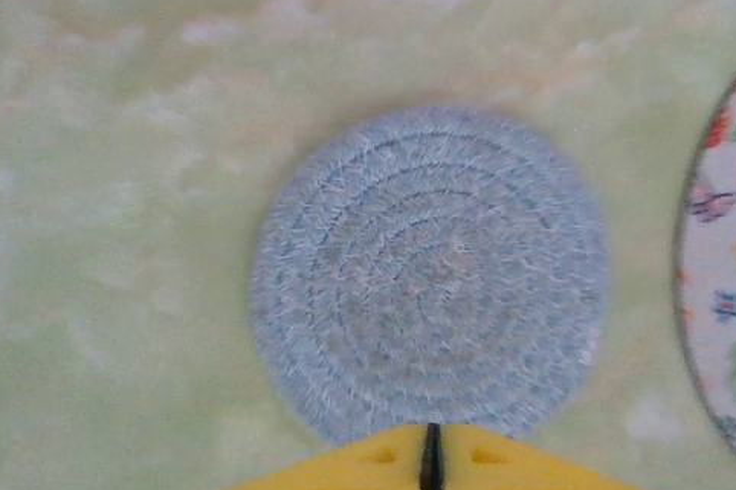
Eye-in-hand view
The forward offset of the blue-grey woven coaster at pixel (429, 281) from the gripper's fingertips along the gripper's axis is 2.9 inches.
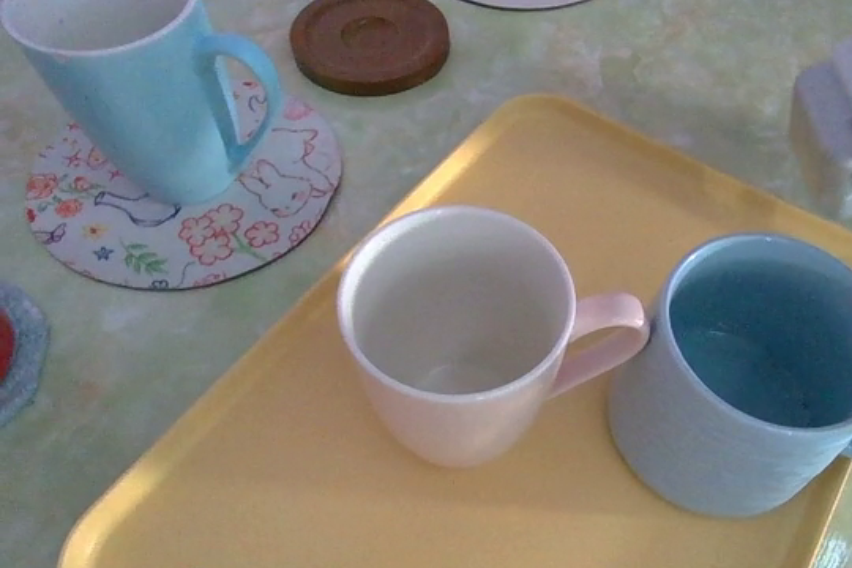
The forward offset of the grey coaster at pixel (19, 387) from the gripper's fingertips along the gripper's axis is 7.2 inches.
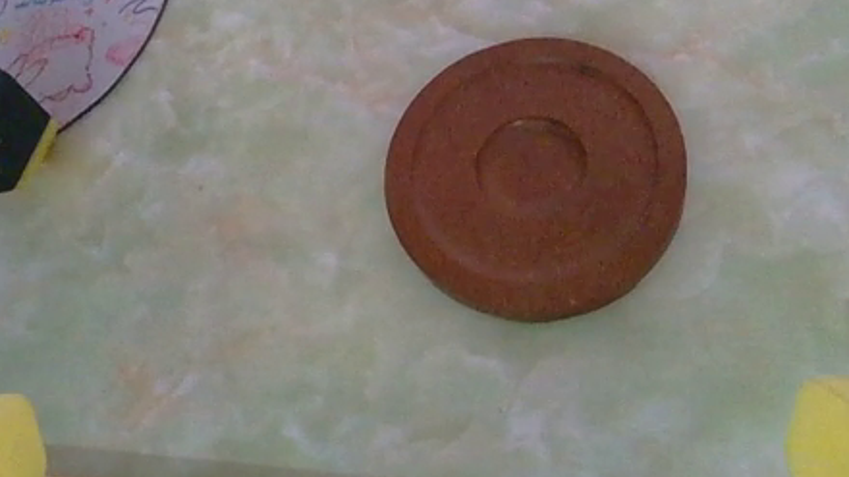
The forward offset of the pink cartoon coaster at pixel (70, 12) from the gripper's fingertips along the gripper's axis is 12.7 inches.
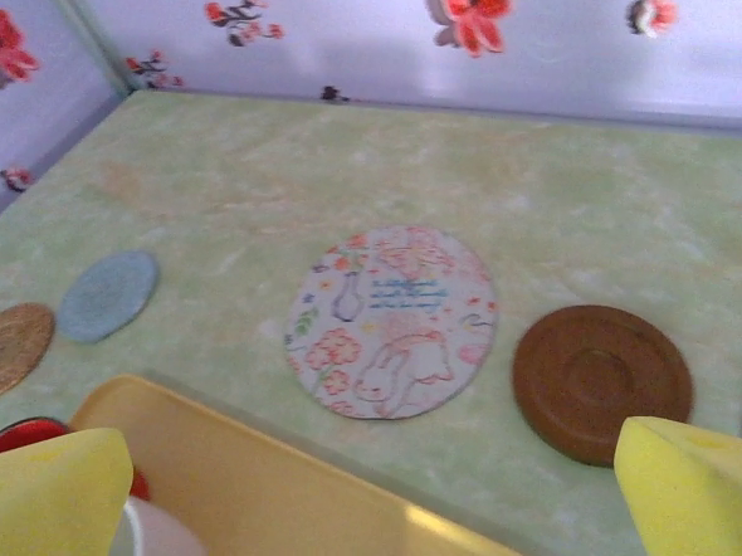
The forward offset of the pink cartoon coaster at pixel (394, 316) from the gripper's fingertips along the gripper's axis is 10.6 inches.
